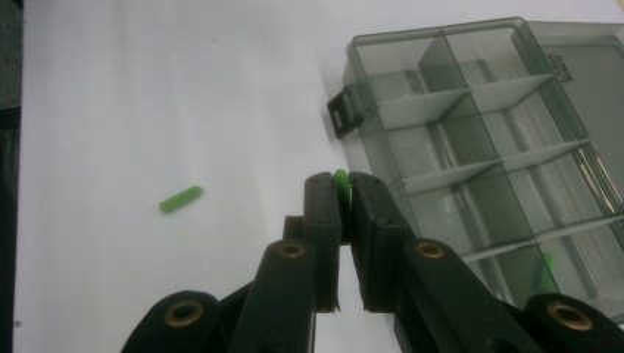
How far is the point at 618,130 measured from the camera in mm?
249

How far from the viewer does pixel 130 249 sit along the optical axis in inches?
7.31

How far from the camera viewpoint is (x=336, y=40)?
250mm

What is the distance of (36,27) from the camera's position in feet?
0.738

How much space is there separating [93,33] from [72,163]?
0.331 ft

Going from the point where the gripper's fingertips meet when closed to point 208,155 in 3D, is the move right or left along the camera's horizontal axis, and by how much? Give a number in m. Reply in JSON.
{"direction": "left", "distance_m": 0.076}

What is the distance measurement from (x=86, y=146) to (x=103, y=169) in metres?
0.021

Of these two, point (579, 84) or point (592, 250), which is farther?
point (579, 84)

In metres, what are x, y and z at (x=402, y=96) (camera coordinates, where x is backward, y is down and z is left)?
(-0.238, -0.060, -0.068)

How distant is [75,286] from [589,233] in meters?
0.326

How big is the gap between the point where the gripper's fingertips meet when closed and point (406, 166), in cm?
12.3

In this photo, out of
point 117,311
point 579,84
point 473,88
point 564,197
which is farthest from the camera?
point 579,84

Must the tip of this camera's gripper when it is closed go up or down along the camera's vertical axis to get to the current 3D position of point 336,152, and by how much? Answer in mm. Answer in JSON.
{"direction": "up", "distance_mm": 23}

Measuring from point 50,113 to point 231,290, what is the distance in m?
0.165

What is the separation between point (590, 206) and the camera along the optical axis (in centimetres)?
20.7

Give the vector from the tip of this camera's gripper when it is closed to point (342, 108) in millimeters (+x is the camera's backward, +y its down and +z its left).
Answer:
(-98, -51, -11)

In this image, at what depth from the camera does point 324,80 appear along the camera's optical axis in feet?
0.778

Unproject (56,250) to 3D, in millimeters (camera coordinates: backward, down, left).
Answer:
(-181, 42, 146)

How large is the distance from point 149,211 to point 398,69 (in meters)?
0.199

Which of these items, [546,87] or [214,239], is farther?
[546,87]

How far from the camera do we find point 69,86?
0.702 ft

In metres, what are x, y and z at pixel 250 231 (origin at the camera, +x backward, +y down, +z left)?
(-0.196, 0.034, 0.037)

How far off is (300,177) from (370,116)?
0.192 ft

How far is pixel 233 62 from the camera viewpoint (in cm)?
23.4

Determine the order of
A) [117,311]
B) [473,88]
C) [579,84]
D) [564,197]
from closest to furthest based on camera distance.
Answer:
[117,311] → [473,88] → [564,197] → [579,84]

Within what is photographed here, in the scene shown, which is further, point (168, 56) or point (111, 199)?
point (168, 56)

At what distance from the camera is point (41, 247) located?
0.181 metres
